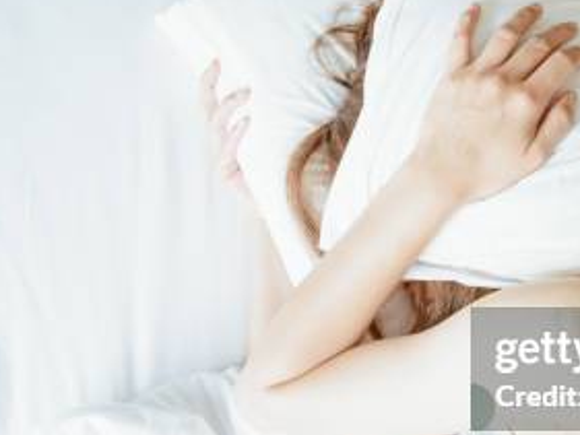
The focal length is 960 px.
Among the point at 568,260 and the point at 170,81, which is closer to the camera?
the point at 568,260

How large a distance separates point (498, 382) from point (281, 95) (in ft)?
1.19

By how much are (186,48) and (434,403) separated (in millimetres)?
507

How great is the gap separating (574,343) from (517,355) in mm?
46

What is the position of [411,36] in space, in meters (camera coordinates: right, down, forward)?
(0.10, -0.15, 0.78)

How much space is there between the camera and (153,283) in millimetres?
958

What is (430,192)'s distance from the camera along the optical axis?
684 mm

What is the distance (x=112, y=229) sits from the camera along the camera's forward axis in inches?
38.6

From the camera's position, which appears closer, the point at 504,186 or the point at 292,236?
the point at 504,186

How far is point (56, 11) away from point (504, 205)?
23.7 inches

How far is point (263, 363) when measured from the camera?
777mm

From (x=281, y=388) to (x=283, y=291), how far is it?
0.16m

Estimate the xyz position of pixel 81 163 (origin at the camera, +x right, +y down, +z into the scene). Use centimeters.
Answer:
(-21, -5, 100)

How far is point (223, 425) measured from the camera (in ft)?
2.84

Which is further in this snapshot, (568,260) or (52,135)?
(52,135)

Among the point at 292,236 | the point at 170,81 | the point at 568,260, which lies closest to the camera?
the point at 568,260

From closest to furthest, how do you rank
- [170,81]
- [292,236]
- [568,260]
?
1. [568,260]
2. [292,236]
3. [170,81]

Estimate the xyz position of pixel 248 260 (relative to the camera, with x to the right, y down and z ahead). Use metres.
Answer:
(-0.04, 0.04, 0.97)

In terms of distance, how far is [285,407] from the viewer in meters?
0.77

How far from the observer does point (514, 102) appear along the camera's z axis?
2.19 ft

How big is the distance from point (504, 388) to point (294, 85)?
14.3 inches

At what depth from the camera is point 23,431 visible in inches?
35.7

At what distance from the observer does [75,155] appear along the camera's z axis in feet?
3.29
